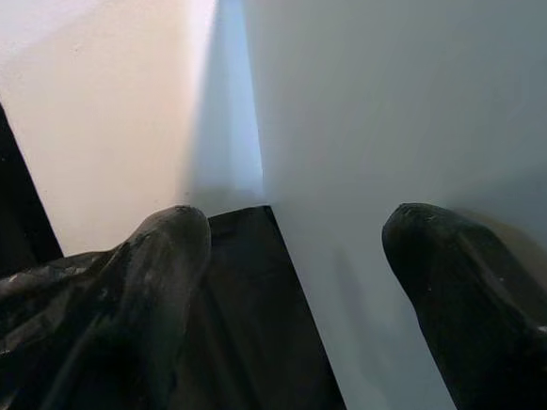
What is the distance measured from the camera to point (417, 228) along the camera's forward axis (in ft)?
0.280

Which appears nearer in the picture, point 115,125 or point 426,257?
point 426,257

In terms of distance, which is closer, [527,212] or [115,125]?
[527,212]

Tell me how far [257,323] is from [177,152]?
8.82 inches

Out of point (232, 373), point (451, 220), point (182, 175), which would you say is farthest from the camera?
point (182, 175)

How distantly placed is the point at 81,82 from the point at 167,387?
400 mm

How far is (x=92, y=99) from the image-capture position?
15.81 inches

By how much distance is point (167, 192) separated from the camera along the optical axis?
1.583 feet

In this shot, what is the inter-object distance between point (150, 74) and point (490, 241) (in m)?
0.416

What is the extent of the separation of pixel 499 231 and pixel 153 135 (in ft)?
1.357

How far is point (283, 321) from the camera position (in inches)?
15.93

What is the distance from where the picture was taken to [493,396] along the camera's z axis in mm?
62

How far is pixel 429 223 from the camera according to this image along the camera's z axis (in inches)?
3.24

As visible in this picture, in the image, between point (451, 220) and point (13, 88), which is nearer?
point (451, 220)

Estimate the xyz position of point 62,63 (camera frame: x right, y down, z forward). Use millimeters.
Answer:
(-210, -141, 378)

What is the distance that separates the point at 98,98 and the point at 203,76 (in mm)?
117

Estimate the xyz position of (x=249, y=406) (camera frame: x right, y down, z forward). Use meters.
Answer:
(-0.020, 0.172, 0.325)

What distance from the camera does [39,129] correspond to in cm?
39.4

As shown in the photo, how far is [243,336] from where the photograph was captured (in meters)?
0.388

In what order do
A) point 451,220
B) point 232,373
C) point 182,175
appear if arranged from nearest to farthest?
1. point 451,220
2. point 232,373
3. point 182,175

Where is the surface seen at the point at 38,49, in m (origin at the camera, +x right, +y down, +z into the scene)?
(-0.228, -0.151, 0.367)

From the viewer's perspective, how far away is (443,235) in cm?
7.6

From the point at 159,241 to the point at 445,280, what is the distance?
55mm
